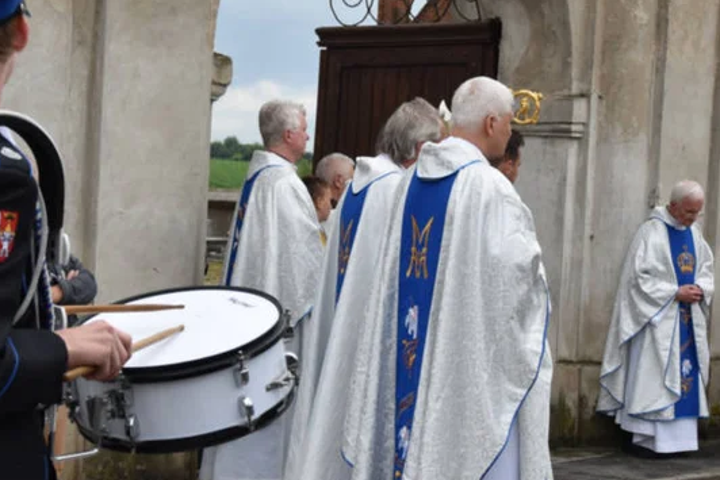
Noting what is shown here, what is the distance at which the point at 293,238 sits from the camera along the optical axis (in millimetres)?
7741

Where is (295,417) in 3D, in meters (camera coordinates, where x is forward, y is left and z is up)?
(6.87, 0.29, -0.79)

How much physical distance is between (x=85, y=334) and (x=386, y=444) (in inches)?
135

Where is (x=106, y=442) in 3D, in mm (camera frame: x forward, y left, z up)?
(3822, 626, -502)

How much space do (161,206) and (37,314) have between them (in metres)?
5.20

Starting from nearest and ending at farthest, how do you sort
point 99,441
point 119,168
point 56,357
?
1. point 56,357
2. point 99,441
3. point 119,168

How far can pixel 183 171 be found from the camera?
25.8 ft

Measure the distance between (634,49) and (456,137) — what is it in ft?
16.2

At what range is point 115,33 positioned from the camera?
751 centimetres

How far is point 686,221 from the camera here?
10.3m

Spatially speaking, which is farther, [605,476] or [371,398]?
[605,476]

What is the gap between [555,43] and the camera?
1032 cm

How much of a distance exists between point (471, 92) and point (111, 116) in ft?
7.82

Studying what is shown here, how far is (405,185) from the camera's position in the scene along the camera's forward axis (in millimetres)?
6022

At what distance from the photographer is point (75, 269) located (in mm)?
6010

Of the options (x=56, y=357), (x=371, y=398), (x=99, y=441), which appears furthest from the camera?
(x=371, y=398)

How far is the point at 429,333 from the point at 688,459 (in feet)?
16.4

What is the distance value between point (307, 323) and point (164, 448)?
372cm

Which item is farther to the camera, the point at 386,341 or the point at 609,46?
the point at 609,46

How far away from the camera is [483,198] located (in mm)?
5622

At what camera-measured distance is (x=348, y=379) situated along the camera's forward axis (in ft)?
20.6

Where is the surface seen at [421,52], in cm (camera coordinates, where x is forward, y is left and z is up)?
(1096, -44, 133)

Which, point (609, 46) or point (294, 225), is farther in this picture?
point (609, 46)
